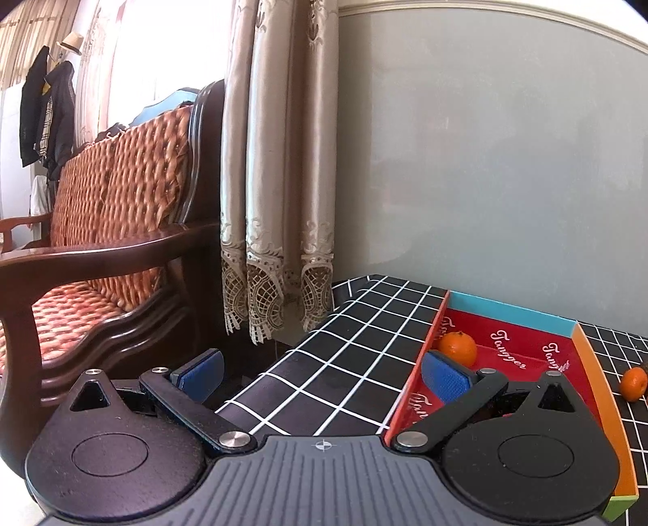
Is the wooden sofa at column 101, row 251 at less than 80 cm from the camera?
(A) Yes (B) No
(A) Yes
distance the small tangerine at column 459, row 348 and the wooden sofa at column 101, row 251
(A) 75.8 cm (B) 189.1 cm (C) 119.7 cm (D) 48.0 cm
(D) 48.0 cm
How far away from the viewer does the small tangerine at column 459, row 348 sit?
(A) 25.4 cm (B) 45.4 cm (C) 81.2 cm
(A) 25.4 cm
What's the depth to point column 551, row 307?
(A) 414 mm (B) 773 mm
(A) 414 mm
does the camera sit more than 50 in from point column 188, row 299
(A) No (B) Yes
(A) No
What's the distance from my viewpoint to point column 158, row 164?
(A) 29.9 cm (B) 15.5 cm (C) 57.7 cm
(C) 57.7 cm
